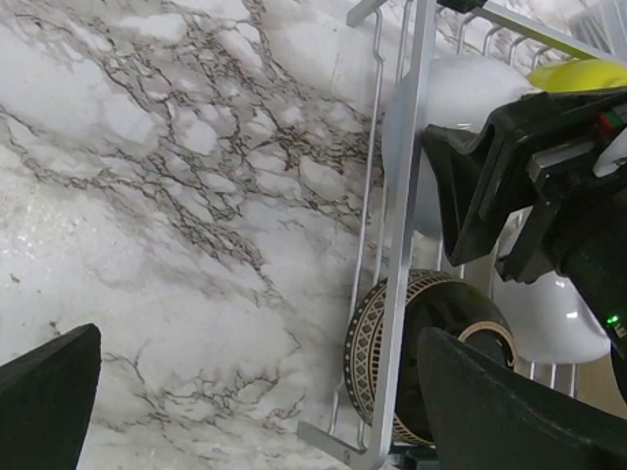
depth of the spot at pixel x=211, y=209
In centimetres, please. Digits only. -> 34.6
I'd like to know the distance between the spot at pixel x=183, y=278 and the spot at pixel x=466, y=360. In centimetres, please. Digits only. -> 24.8
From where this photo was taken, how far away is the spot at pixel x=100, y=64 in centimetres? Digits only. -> 32.1
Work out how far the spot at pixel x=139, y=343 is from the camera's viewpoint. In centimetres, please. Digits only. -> 31.9
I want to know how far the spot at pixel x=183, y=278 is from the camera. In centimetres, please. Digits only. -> 33.4
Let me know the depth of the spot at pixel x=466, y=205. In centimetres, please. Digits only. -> 26.0
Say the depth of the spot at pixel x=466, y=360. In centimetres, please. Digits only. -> 11.5
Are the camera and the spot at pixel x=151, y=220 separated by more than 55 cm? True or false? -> false
